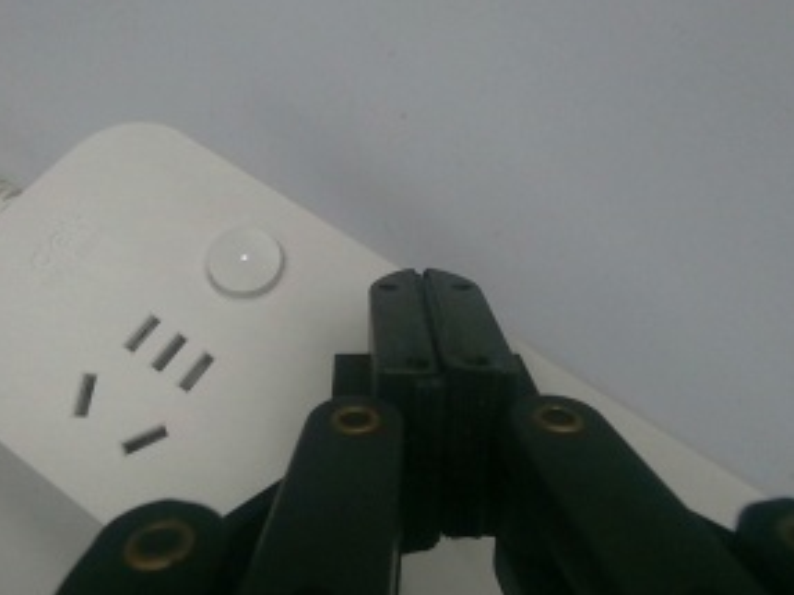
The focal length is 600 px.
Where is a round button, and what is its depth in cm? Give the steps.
Location: (244, 261)
Opposite edges: (206, 262), (283, 262)
Span in pixels = 283 - 206 = 77 px
Actual span ~ 1.5 cm
Distance from the camera = focal length * actual span / span in pixels = 600 * 1.5 / 77 = 11.7 cm
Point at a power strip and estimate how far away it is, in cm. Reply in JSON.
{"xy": [114, 352], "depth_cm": 10.7}
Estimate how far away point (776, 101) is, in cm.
18.1
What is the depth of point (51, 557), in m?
0.12
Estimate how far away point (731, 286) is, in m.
0.16
